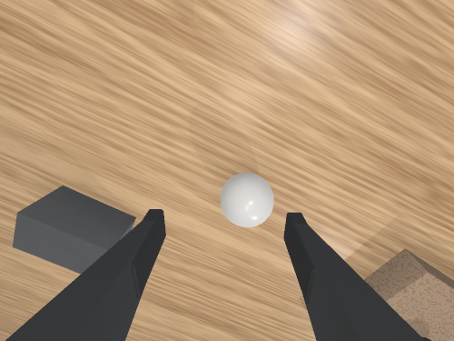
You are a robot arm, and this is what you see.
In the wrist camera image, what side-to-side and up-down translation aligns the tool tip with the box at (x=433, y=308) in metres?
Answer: 0.187 metres right and 0.119 metres down.
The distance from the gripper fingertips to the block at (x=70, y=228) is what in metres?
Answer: 0.137 metres.
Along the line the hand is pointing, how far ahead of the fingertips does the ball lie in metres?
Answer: 0.034 metres.
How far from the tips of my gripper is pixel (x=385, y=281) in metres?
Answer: 0.193 metres.
